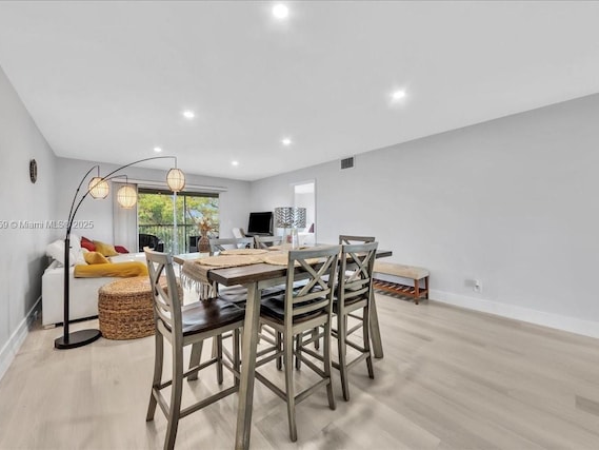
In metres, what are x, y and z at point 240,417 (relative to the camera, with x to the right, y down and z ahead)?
(-0.30, 0.97, 1.31)

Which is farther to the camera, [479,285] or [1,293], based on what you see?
[479,285]

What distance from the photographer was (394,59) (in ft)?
6.53

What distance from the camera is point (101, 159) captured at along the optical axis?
4.94 metres

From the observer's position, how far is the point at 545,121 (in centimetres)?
291

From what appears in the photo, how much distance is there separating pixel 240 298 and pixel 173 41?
5.93 ft

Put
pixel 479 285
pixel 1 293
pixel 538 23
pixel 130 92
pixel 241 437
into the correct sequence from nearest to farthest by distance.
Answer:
pixel 241 437
pixel 538 23
pixel 1 293
pixel 130 92
pixel 479 285

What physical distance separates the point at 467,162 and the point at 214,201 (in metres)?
5.84

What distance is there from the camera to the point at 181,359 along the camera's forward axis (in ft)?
4.13

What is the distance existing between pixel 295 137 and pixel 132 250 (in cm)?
444

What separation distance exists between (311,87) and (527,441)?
2.84m

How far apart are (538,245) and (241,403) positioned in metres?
3.47

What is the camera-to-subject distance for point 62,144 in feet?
13.3

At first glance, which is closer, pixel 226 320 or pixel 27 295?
pixel 226 320

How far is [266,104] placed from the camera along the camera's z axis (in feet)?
8.98

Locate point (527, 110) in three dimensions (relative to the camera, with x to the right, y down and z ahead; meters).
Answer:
(2.58, -1.30, 2.99)

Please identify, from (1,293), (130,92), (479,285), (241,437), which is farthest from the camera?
(479,285)

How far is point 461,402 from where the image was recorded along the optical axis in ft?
5.63

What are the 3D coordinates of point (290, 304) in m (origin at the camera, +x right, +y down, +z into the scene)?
(-0.05, 0.42, 1.40)

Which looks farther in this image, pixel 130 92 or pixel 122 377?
pixel 130 92

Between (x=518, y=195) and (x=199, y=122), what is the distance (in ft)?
12.8

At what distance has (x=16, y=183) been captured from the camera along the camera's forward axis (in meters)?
2.38

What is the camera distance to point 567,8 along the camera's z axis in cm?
157
